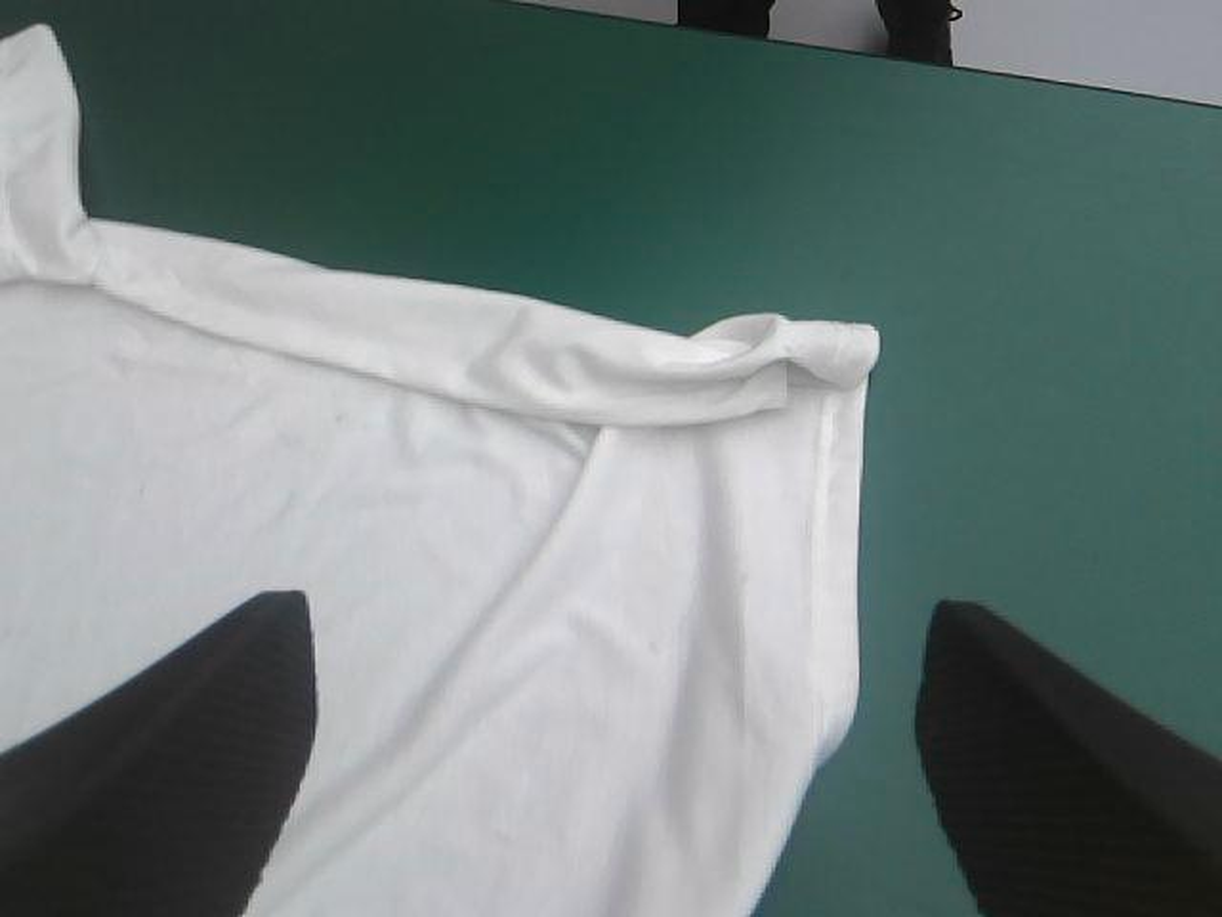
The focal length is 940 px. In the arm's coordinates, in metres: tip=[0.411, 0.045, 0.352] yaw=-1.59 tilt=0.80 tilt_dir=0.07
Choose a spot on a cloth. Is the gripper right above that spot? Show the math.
Cloth: pixel (562, 530)
Going straight down, the gripper lands at: (667, 792)
Offset right in the picture ~ -0.045 m
Offset up in the picture ~ 0.106 m
Picture right, in the arm's axes = (cos(yaw), sin(yaw)) = (cos(-1.59), sin(-1.59)) = (-0.019, -1.000)
Picture up, in the arm's axes = (-sin(yaw), cos(yaw)) = (1.000, -0.019)
Move = offset right * picture right + offset up * picture up = -0.045 * (-0.019, -1.000) + 0.106 * (1.000, -0.019) = (0.107, 0.043) m
Goal = tip + move = (0.411, 0.045) + (0.107, 0.043) = (0.518, 0.088) m
Distance to move = sqrt(0.107**2 + 0.043**2) = 0.115 m
Lined up (within 0.02 m)? 0.115 >= 0.02, so no
